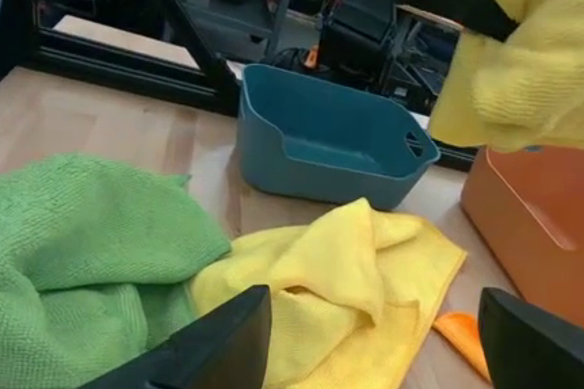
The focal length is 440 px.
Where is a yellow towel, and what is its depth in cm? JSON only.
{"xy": [358, 269], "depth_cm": 31.9}
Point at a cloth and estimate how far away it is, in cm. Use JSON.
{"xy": [542, 88], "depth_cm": 20.3}
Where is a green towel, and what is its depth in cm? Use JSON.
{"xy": [52, 258], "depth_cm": 22.2}
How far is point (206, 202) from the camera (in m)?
0.38
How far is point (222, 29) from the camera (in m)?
2.61
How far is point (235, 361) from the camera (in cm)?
7.7
